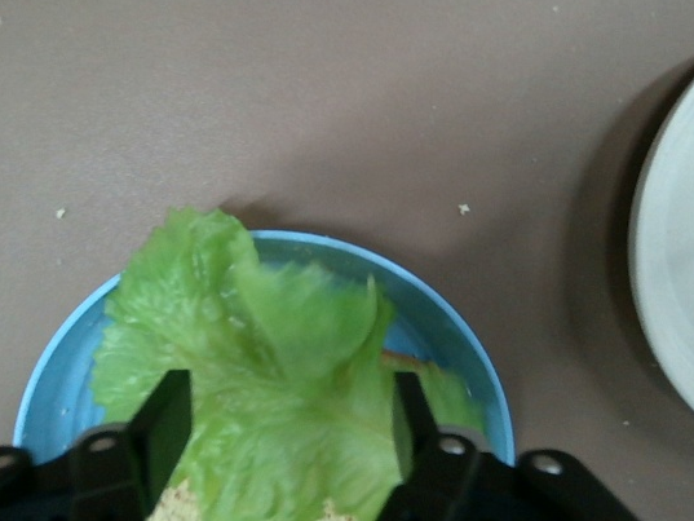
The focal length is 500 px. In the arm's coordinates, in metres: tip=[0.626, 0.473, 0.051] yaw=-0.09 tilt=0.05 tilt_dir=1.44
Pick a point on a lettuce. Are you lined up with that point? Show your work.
Lettuce: at (262, 367)
Spot straight below the gripper: (297, 383)
Error right in the image ≈ -0.012 m
Error up in the image ≈ 0.006 m
Image right, in the arm's axes = (cos(yaw), sin(yaw)) = (cos(-0.09), sin(-0.09)) = (0.996, -0.090)
Image up, in the arm's axes = (-sin(yaw), cos(yaw)) = (0.090, 0.996)
Move = error right × image right + error up × image up = -0.012 × (0.996, -0.090) + 0.006 × (0.090, 0.996) = (-0.011, 0.007) m
Target = tip + move = (0.626, 0.473) + (-0.011, 0.007) = (0.615, 0.480) m
Distance to move = √((-0.011)² + 0.007²) = 0.013 m
Lined up (within 0.02 m)? 0.013 < 0.02, so yes
